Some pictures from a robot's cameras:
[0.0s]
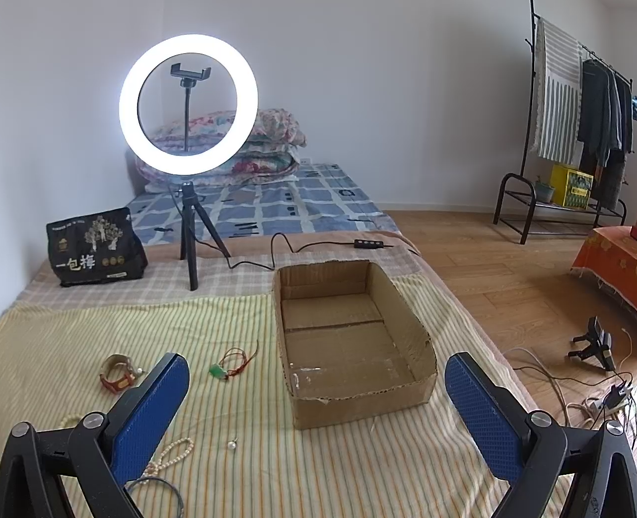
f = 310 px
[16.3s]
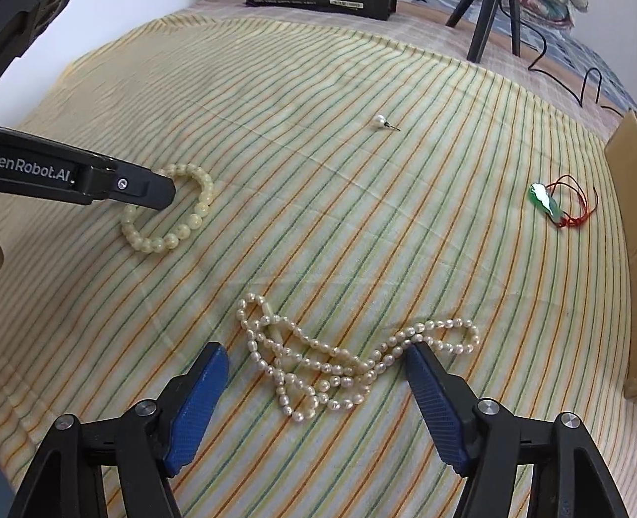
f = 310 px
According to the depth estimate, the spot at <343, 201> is 145 mm from the camera.
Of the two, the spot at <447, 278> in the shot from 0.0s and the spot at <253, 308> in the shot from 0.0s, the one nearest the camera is the spot at <253, 308> in the shot from 0.0s.
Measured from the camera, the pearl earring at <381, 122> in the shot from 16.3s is 173 mm away.
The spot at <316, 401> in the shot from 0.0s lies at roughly 267 mm from the camera.
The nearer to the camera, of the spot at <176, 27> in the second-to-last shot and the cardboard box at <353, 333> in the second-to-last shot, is the cardboard box at <353, 333> in the second-to-last shot.
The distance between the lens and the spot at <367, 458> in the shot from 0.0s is 262 mm.
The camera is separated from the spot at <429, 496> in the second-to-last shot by 216 mm.
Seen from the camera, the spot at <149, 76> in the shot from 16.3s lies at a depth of 223 mm.
